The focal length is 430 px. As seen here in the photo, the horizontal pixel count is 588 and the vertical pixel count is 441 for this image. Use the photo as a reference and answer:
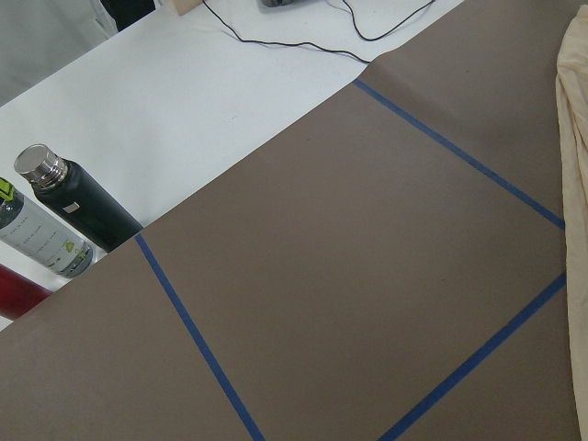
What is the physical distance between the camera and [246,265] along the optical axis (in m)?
0.54

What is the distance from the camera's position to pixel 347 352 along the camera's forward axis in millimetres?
457

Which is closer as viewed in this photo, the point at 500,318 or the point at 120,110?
the point at 500,318

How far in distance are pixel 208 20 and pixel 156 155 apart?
0.41m

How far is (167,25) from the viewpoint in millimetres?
1048

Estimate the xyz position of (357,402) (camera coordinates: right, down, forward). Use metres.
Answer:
(0.064, 0.181, 0.430)

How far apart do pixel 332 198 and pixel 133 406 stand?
34.0 centimetres

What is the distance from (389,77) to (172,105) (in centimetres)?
46.7

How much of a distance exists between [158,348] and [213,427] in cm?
11.6

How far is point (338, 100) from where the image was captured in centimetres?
65.0

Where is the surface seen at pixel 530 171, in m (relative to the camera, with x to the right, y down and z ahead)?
(0.288, -0.063, 0.520)

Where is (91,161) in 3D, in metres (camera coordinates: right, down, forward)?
(-0.408, -0.124, 0.858)

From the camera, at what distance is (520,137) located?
21.57 inches

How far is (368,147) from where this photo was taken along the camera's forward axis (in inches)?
23.30

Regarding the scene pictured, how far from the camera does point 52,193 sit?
0.55m

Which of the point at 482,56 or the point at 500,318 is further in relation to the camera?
the point at 482,56

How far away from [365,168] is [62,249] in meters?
0.48

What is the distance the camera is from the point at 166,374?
488 millimetres

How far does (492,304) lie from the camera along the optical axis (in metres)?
0.45

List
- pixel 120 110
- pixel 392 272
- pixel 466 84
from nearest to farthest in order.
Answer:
pixel 392 272, pixel 466 84, pixel 120 110

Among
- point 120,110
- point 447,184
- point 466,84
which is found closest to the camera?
point 447,184

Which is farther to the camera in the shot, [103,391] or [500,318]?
[103,391]

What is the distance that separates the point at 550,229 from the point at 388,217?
0.589 feet
